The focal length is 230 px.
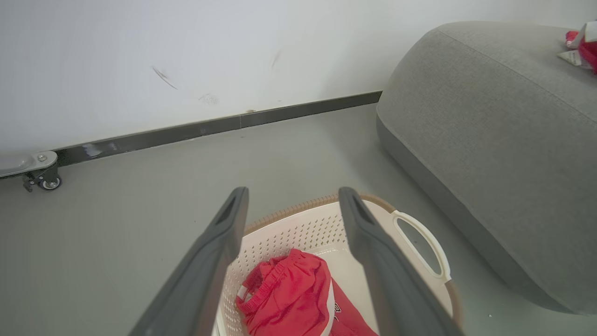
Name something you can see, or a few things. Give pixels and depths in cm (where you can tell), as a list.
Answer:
- plain white wall [186,47]: 44.9 cm
- dark skirting board [289,111]: 68.7 cm
- caster [45,182]

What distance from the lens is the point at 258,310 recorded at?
0.30 meters

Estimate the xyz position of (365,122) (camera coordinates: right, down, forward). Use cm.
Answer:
(21.3, -12.2, 72.5)

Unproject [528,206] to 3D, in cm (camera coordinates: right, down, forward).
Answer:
(34.0, 6.8, 32.0)

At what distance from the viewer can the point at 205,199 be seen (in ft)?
1.59

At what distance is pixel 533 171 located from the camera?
0.31 meters

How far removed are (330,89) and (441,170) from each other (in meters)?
0.39

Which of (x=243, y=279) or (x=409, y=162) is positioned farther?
(x=409, y=162)

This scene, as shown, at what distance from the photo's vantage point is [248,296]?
33.8 cm

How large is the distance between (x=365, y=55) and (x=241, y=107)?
0.39 metres

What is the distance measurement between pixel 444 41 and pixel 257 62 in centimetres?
38.7

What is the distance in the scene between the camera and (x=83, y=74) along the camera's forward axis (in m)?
0.40

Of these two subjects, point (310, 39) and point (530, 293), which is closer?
point (530, 293)

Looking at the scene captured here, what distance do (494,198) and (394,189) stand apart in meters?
0.21

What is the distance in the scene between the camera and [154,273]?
379mm

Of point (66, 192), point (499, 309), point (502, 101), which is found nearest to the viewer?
point (502, 101)

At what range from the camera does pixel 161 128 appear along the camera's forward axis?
552 millimetres

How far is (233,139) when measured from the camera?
61.9 centimetres
